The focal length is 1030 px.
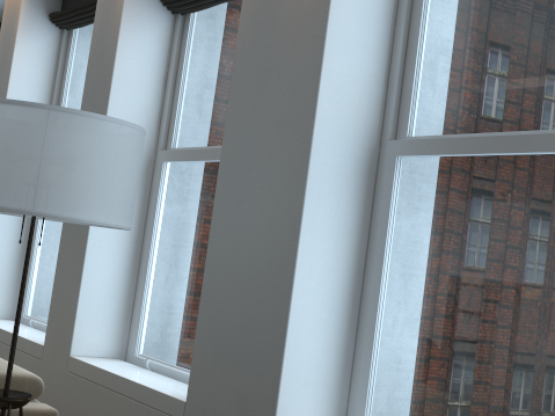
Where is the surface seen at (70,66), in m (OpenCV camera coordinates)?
(-1.47, -1.00, 7.30)

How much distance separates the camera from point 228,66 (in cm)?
532

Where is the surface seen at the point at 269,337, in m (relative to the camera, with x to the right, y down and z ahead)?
(-0.03, 0.49, 3.95)

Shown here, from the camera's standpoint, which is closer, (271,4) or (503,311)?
(503,311)

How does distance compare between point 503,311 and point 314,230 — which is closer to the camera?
point 503,311

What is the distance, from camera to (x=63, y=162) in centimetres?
341

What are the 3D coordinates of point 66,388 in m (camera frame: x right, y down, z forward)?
(-1.12, 0.96, 5.53)

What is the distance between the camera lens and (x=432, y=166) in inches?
150

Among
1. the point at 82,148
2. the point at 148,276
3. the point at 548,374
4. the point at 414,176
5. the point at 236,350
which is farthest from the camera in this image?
the point at 148,276

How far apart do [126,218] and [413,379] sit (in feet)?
3.87

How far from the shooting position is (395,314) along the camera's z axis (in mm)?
3864

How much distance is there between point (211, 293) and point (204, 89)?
59.7 inches

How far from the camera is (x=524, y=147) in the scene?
3.41m

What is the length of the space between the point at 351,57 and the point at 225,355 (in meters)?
1.31

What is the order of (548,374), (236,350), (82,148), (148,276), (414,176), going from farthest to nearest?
(148,276), (236,350), (414,176), (82,148), (548,374)

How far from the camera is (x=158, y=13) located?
19.0 feet

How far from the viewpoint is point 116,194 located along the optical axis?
3.56 m

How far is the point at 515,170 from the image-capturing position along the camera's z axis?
11.3 feet

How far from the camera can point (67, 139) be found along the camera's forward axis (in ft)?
11.2

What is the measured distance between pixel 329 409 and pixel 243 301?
55 cm

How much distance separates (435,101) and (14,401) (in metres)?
1.87

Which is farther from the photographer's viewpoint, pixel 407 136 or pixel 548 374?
pixel 407 136

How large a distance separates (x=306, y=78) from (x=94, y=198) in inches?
39.7
